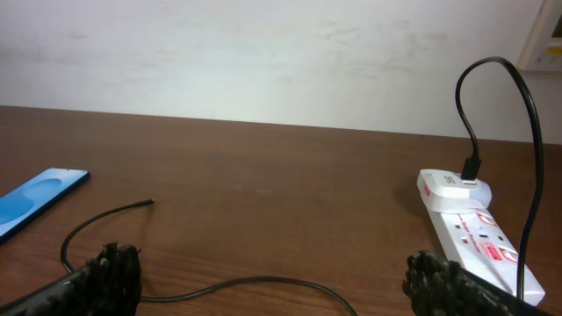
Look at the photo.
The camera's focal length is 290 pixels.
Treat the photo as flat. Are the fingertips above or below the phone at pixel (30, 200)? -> below
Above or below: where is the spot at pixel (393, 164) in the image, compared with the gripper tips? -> above
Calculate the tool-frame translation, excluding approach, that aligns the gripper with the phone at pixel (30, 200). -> left by 334 mm; down by 139 mm
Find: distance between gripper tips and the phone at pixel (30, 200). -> 437 mm
